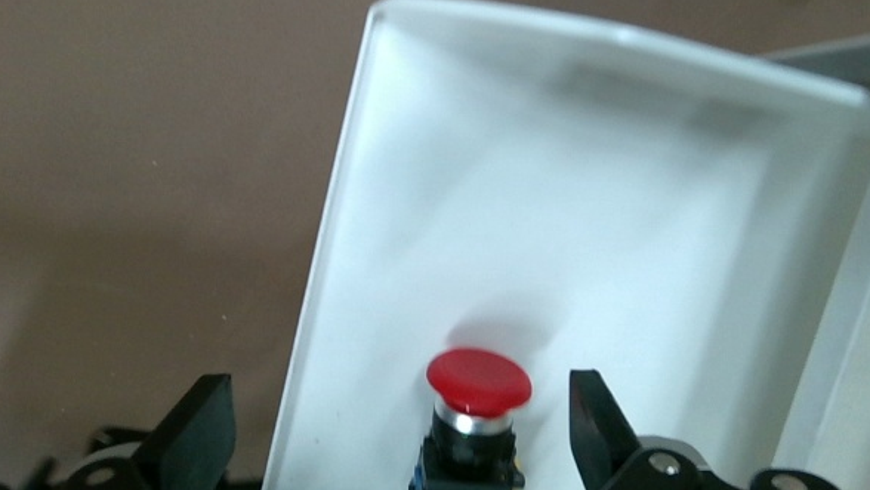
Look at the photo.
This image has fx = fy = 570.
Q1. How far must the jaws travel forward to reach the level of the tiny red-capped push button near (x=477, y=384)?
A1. ~3.2 centimetres

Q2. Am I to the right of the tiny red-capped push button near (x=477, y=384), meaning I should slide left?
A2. no

